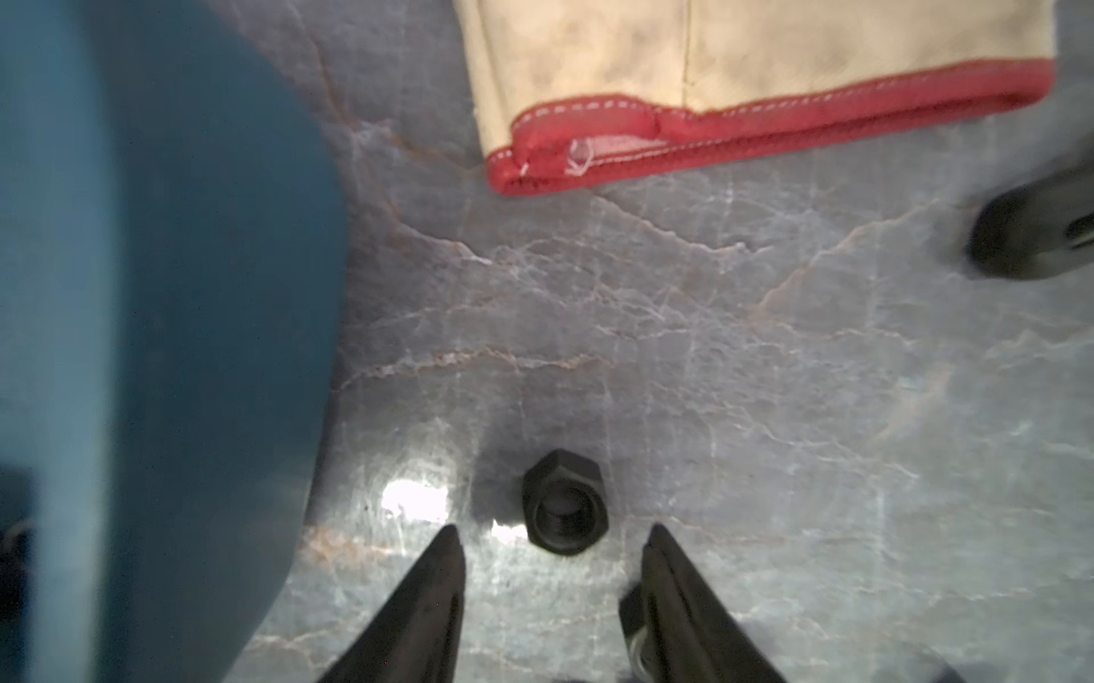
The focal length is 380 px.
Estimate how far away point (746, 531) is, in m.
0.11
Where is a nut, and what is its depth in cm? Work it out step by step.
Location: (564, 482)
Opposite edges: (523, 507), (604, 497)
Size in the image = √((604 - 523)² + (507 - 497)²) = 82 px
Physical size ≈ 2.0 cm
Distance = focal length · physical size / size in the image = 380 · 2.0 / 82 = 9.3 cm
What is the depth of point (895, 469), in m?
0.10
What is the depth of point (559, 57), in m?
0.07
